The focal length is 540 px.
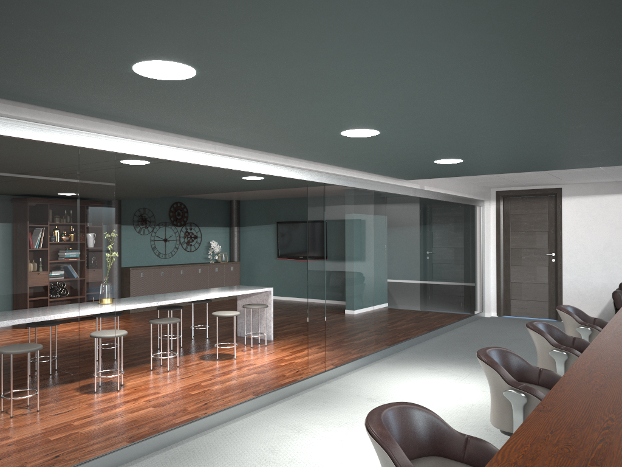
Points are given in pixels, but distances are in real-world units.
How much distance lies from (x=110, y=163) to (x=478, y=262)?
7082mm

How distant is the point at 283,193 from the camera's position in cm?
1043

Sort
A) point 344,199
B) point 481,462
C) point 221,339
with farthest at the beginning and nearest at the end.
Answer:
point 221,339
point 344,199
point 481,462

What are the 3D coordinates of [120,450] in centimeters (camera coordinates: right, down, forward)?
(-114, 130, 323)

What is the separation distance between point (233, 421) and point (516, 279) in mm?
6507

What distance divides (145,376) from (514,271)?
6.36 meters

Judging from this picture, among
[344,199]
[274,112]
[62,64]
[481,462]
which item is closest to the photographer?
[481,462]

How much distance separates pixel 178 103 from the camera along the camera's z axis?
2689 mm

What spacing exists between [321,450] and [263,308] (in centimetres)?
386

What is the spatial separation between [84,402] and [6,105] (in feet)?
5.43

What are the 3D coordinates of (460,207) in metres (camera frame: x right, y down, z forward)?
(2.28, -0.40, 8.25)

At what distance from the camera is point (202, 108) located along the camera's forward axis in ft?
9.16

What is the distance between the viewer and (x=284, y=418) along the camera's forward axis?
4.07m

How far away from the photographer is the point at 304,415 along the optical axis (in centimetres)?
413

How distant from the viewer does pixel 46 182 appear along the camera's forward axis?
288 centimetres

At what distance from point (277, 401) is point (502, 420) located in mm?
2239

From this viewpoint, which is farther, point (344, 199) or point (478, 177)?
point (478, 177)

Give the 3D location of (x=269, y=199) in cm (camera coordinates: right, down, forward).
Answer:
(-92, -77, 1203)

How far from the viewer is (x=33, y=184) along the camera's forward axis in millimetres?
2826

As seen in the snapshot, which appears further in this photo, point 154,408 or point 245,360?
point 245,360

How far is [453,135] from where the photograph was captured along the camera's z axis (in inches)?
140

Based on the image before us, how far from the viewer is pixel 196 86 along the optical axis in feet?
7.81

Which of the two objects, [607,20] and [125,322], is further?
[125,322]
